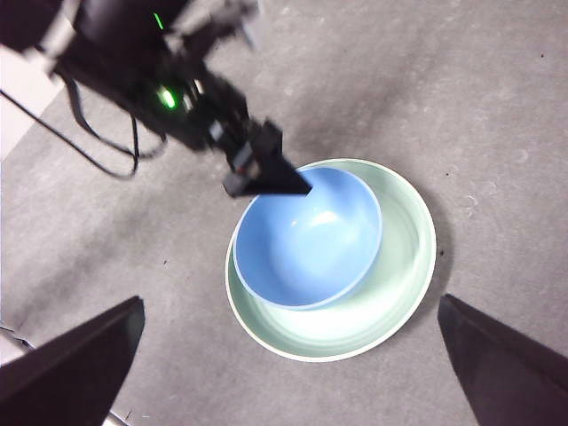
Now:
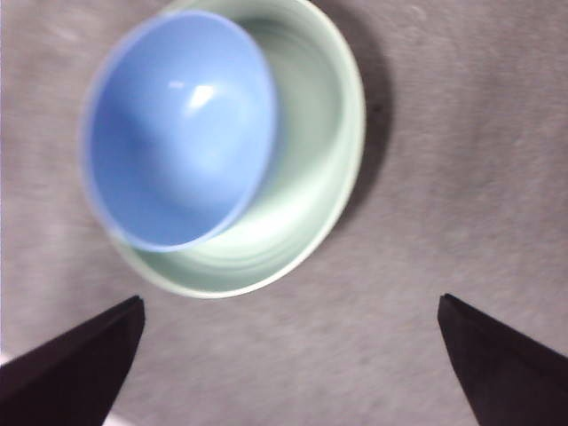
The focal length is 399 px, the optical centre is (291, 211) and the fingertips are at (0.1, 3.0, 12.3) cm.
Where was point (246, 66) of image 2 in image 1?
[364, 209]
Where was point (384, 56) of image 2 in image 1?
[449, 221]
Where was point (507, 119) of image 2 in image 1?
[533, 275]
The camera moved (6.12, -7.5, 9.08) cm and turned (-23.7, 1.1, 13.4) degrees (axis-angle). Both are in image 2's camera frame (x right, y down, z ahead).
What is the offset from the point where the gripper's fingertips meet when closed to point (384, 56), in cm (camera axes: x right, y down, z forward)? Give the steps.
Match in image 1: (449, 221)
Lens distortion: small
Without the rotation = (449, 221) rotated by (23.7, -1.1, -13.4) degrees = (433, 8)
Disparity in x = 433 - 384 = 49 px
Pixels from centre = 433 - 291 = 142 px
Depth = (focal length × move right - pixels from centre × move ahead) / disparity = (399 × 6.12 - 142 × 9.08) / 49 = (2441.88 - 1289.36) / 49 = 1152.52 / 49 = 23.5 cm
Right of the camera = (x - centre x) × depth / focal length = (384 - 291) × 23.5 / 399 = 5.5 cm
Down from the camera = (y - centre y) × depth / focal length = (56 - 211) × 23.5 / 399 = -9.1 cm
Offset = (right, down, depth) - fingertips = (5.5, -9.1, 23.5) - (0.1, 3.0, 12.3) = (5.4, -12.1, 11.2) cm
Would the fingertips close on that exact spot? no
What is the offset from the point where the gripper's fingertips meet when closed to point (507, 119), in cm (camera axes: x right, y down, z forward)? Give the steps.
Match in image 1: (533, 275)
Lens distortion: small
Without the rotation = (533, 275) rotated by (23.7, -1.1, -13.4) degrees = (523, 48)
Disparity in y = 48 - 119 = -71 px
Pixels from centre = 48 - 211 = -163 px
Depth = (focal length × move down - pixels from centre × move ahead) / disparity = (399 × (-7.5) - (-163) × 9.08) / (-71) = (-2992.5 - (-1480.04)) / (-71) = -1512.46 / (-71) = 21.3 cm
Right of the camera = (x - centre x) × depth / focal length = (507 - 291) × 21.3 / 399 = 11.5 cm
Down from the camera = (y - centre y) × depth / focal length = (119 - 211) × 21.3 / 399 = -4.9 cm
Offset = (right, down, depth) - fingertips = (11.5, -4.9, 21.3) - (0.1, 3.0, 12.3) = (11.4, -7.9, 9.0) cm
Would the fingertips close on that exact spot? no
